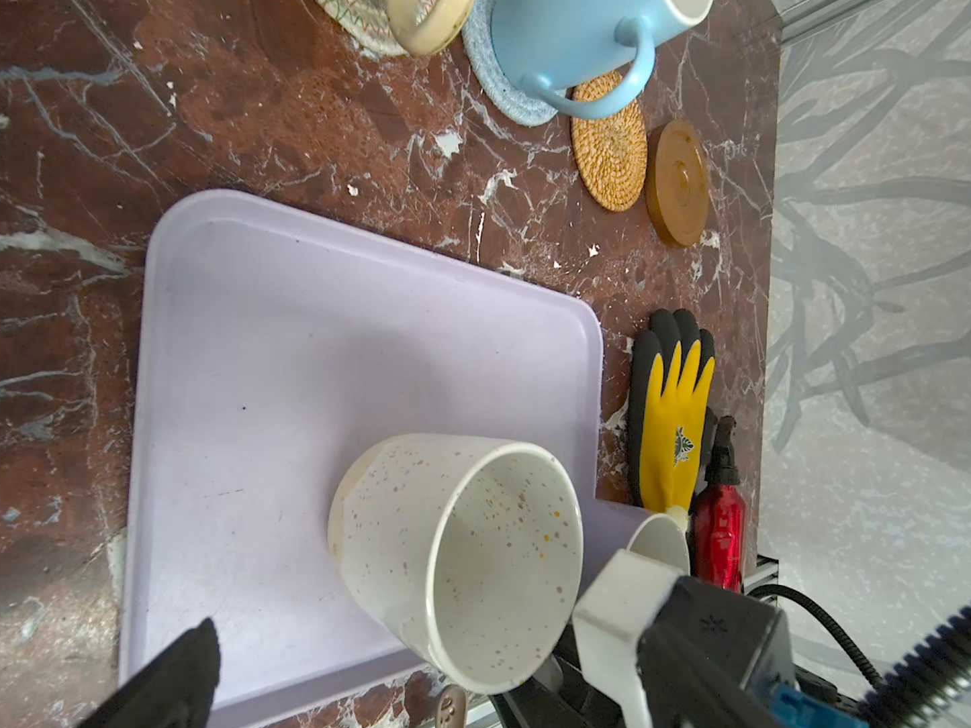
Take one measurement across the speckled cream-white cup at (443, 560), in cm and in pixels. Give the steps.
True span ≈ 11.6 cm
Edge pixels: (328, 545), (580, 578)
Span in pixels = sqrt((580 - 328)^2 + (578 - 545)^2) = 254 px
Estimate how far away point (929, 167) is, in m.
0.554
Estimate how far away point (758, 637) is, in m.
0.110
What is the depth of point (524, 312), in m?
0.319
